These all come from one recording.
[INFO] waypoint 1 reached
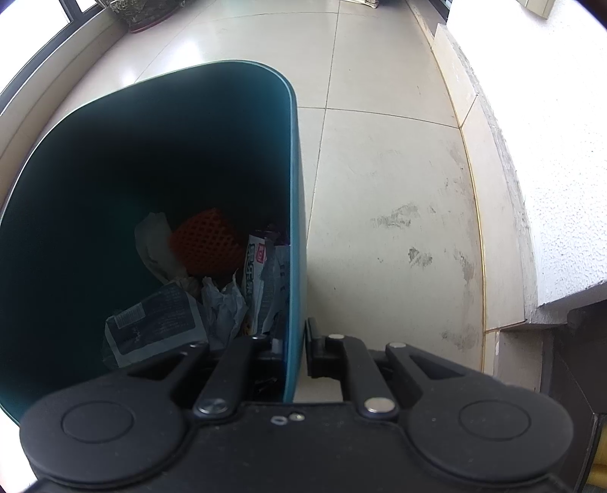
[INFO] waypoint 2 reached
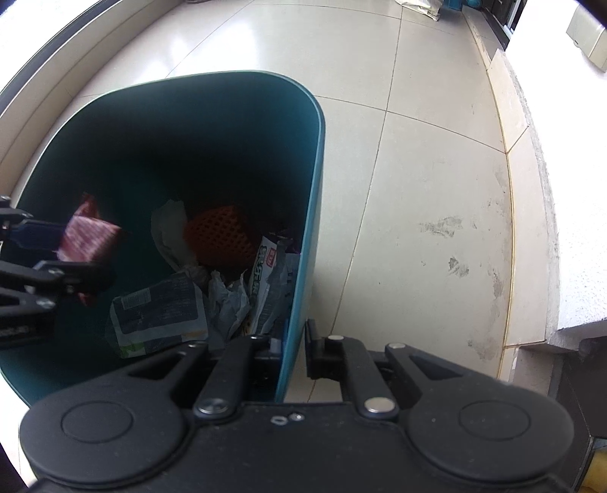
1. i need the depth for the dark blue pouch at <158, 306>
The depth is 28.3 cm.
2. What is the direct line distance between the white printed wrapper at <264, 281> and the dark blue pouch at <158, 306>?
They're about 12.5 cm apart.
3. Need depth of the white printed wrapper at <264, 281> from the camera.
Looks like 28.4 cm.
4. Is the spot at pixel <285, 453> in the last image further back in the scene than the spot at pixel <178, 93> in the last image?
nope
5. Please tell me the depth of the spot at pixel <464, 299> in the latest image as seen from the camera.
It's roughly 36.3 cm from the lens.
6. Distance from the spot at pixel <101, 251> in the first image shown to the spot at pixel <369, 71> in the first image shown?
It's about 63.4 cm.
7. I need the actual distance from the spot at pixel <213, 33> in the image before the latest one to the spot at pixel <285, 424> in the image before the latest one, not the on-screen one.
That's roughly 104.2 cm.
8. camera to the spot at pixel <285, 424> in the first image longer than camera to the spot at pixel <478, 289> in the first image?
nope
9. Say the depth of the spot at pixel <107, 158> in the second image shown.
Looks like 18.6 cm.
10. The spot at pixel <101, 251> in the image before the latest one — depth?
It's roughly 21.8 cm from the lens.
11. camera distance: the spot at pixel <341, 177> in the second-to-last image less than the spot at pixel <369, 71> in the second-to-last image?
yep
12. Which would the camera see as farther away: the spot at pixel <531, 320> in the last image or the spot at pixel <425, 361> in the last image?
The spot at pixel <531, 320> in the last image is deeper.
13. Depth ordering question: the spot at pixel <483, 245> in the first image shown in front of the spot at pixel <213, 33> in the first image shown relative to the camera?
yep
